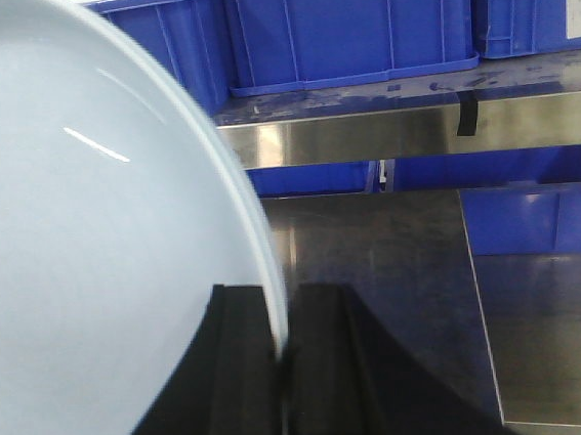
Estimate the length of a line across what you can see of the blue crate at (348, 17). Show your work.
Actual size ≈ 32.7 cm
Opposite edges: (231, 30), (469, 5)
Apparent size = √((469 − 231)² + (30 − 5)²) = 239 px
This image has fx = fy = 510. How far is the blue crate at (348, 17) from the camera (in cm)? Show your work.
Depth = focal length × actual size ÷ apparent size = 510 × 32.7 ÷ 239 = 69.8 cm
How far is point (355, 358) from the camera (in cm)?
8.7
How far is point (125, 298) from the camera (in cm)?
14.4
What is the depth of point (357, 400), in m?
0.079
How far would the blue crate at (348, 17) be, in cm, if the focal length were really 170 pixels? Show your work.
Depth = focal length × actual size ÷ apparent size = 170 × 32.7 ÷ 239 = 23.3 cm
